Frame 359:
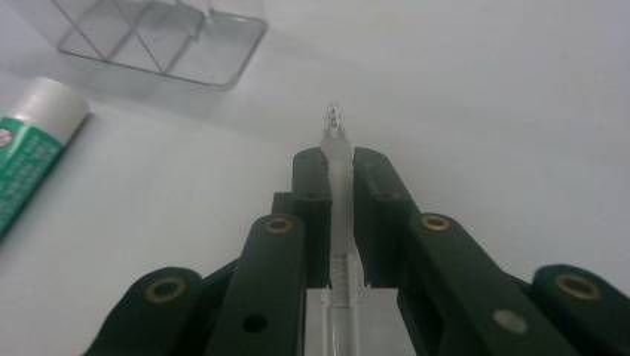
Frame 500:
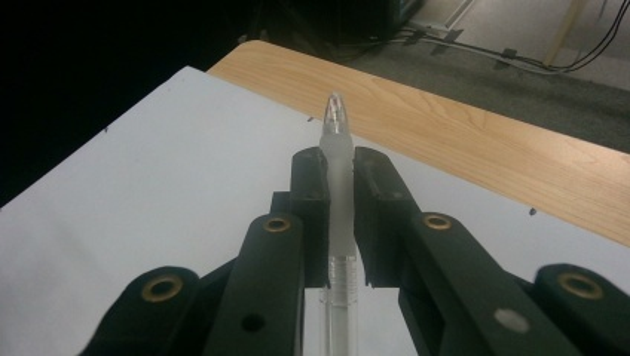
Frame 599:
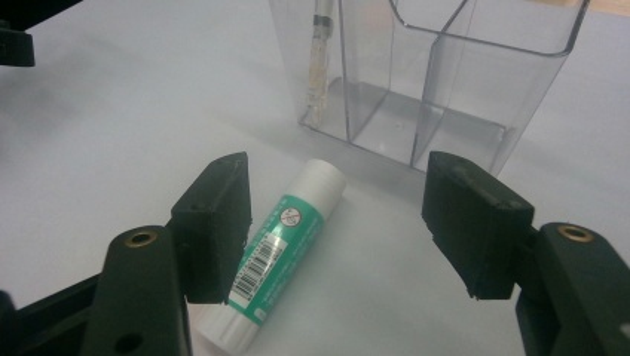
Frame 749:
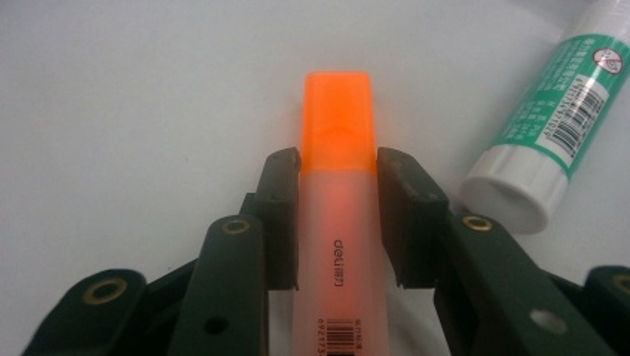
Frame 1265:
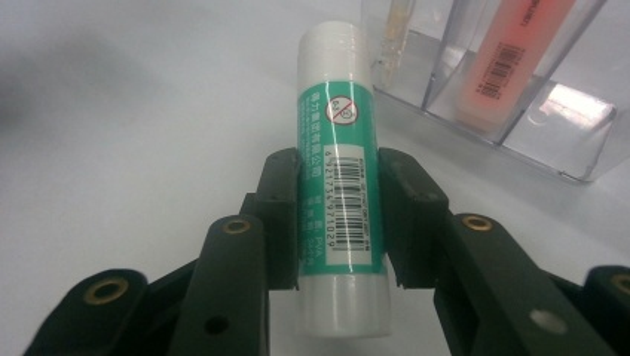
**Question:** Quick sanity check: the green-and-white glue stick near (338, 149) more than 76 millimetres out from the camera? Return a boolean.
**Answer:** True

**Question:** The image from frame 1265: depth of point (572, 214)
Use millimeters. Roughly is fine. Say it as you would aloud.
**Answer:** One hundred forty-one millimetres.

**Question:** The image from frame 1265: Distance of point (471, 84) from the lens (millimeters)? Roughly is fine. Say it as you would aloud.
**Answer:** One hundred forty-four millimetres.

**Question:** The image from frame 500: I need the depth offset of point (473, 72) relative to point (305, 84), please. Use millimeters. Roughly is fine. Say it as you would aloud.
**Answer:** Nine hundred fifty-eight millimetres.

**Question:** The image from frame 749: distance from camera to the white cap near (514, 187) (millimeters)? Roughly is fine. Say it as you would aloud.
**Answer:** Eighty-six millimetres.

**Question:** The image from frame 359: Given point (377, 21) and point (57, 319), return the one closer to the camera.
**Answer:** Point (57, 319).

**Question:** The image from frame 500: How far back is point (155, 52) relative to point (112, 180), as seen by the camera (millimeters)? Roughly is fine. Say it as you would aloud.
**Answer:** Five hundred fifteen millimetres.

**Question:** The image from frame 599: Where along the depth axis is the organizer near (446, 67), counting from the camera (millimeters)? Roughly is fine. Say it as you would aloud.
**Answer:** One hundred twenty-seven millimetres.

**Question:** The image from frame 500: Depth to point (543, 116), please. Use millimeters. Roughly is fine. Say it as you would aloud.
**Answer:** One thousand one hundred fifty-two millimetres.

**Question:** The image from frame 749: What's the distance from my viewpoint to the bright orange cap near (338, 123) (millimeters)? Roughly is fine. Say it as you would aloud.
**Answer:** Ninety-seven millimetres.

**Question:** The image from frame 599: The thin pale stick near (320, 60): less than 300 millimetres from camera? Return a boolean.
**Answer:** True

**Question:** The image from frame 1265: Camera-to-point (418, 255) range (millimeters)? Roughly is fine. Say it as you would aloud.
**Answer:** Seventy-nine millimetres.

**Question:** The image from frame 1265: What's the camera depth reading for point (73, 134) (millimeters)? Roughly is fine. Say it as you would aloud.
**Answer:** One hundred eighty-four millimetres.

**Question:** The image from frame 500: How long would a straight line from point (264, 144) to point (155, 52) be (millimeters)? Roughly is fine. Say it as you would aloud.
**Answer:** Six hundred ninety-seven millimetres.

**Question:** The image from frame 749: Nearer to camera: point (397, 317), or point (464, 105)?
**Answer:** Point (397, 317).

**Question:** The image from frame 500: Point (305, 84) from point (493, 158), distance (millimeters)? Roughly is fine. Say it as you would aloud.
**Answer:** Two hundred seventeen millimetres.

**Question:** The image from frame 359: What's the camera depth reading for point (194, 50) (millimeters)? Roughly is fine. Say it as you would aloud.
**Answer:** One hundred ninety-four millimetres.

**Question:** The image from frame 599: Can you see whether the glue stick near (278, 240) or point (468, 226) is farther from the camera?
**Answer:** The glue stick near (278, 240).

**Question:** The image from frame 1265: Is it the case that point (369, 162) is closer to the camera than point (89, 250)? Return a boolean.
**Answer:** True

